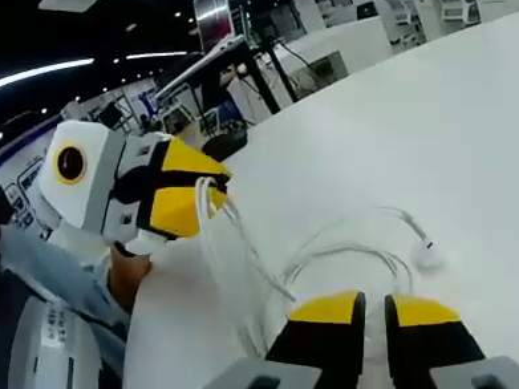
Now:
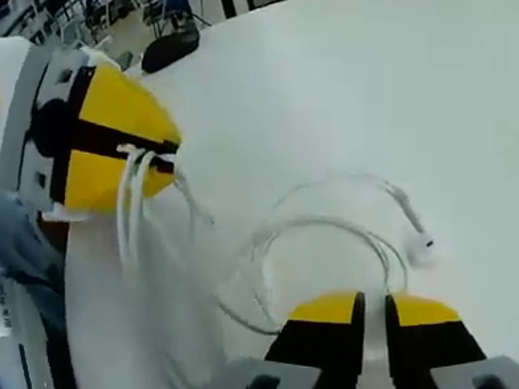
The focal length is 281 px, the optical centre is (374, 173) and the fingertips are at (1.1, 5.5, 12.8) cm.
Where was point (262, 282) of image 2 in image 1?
[290, 303]
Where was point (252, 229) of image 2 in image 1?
[285, 264]
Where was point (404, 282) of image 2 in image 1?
[409, 286]
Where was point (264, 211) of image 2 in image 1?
[297, 249]
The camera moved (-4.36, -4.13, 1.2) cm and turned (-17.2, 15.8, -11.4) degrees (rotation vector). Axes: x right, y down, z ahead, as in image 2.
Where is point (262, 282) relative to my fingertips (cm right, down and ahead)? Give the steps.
Match in image 1: (290, 303)
Lens distortion: large, but it has little effect on this depth
Corrected for the turn = (290, 303) rotated by (17.2, -15.8, 11.4) degrees = (189, 194)
Parallax in y = 194 - 282 = -88 px
Pixels from centre = 194 - 173 = 21 px
Depth = (focal length * move down - pixels from centre * move ahead) / parallax = (281 * (-4.13) - 21 * 1.2) / (-88) = (-1160.53 - 25.2) / (-88) = -1185.73 / (-88) = 13.5 cm
Right of the camera: about -6.1 cm
Down from the camera: about 5.9 cm
From the fingertips = (right, down, depth) - fingertips = (-6.1, 5.9, 13.5) - (1.1, 5.5, 12.8) = (-7.2, 0.4, 0.7) cm
Between the fingers? no
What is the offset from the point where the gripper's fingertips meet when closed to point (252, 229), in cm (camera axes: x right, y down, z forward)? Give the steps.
Match in image 1: (285, 264)
Lens distortion: large, but it has little effect on this depth
Corrected for the turn = (285, 264) rotated by (17.2, -15.8, 11.4) degrees = (185, 154)
Parallax in y = 154 - 229 = -75 px
Pixels from centre = 154 - 173 = -19 px
Depth = (focal length * move down - pixels from centre * move ahead) / parallax = (281 * (-4.13) - (-19) * 1.2) / (-75) = (-1160.53 - (-22.8)) / (-75) = -1137.73 / (-75) = 15.2 cm
Right of the camera: about -7.1 cm
Down from the camera: about 3.3 cm
From the fingertips = (right, down, depth) - fingertips = (-7.1, 3.3, 15.2) - (1.1, 5.5, 12.8) = (-8.2, -2.2, 2.4) cm
Between the fingers? no
